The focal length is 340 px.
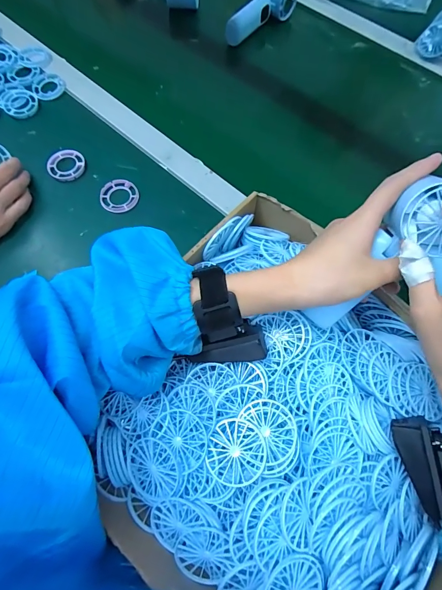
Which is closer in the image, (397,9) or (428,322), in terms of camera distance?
(428,322)

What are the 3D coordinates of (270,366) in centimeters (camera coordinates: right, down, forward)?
(4.7, 6.8, 32.3)

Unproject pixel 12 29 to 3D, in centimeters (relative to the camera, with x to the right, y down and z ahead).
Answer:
(-38.2, -48.7, 62.5)

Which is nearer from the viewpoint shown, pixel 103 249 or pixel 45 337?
pixel 45 337

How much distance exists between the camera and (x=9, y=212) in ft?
1.488

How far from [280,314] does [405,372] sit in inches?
5.07

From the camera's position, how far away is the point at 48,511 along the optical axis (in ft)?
0.633

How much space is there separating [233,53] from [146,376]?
62.9 centimetres

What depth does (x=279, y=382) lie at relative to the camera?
0.313 m

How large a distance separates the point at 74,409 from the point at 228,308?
13.8 centimetres

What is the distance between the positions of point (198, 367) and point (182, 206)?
0.249m

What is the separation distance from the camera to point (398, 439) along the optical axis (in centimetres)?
28.0

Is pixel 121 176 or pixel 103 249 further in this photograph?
pixel 121 176

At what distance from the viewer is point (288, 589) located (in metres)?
0.255

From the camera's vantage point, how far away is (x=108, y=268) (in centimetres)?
26.7

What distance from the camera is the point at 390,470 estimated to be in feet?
0.964

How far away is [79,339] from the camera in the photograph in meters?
0.261

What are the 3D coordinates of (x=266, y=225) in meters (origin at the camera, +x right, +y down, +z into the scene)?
(0.054, -0.083, 0.405)

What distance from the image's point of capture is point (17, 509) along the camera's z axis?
17.8 centimetres

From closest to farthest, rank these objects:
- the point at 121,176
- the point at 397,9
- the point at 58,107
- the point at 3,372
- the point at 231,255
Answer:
1. the point at 3,372
2. the point at 231,255
3. the point at 121,176
4. the point at 58,107
5. the point at 397,9

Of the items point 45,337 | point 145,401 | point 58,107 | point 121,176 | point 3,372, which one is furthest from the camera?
point 58,107

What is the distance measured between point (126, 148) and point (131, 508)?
0.458 meters

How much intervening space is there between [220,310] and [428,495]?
21.8cm
